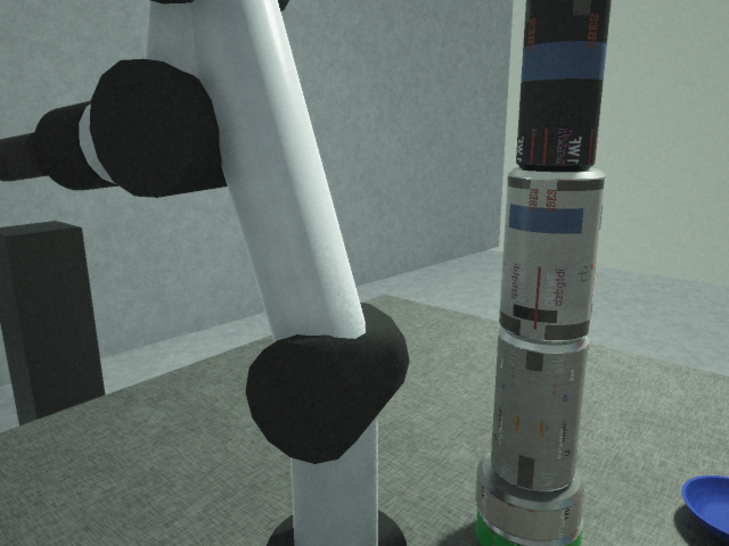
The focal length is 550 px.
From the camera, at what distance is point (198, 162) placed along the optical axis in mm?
334

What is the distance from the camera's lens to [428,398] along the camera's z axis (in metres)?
0.720

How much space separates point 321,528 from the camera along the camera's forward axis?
38.3 cm

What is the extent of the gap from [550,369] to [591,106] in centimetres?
18.2

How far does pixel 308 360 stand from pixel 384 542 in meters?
0.184

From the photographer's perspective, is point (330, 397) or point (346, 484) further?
point (346, 484)

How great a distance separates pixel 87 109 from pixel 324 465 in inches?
11.56

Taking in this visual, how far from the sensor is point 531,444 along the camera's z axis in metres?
0.413

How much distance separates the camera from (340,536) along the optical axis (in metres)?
0.384

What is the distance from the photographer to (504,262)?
0.409 meters

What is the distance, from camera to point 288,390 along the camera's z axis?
348 mm

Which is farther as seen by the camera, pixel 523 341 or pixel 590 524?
pixel 590 524

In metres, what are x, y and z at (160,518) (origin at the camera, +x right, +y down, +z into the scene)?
(-0.186, 0.224, 0.503)

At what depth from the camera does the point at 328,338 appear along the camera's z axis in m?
0.348

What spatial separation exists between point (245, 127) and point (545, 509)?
1.131 ft

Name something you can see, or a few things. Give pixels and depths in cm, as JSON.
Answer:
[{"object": "can", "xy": [550, 254], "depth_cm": 37.5}]

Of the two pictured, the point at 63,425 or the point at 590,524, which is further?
the point at 63,425

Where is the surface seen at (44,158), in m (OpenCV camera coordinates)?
(-0.231, -0.083, 0.400)
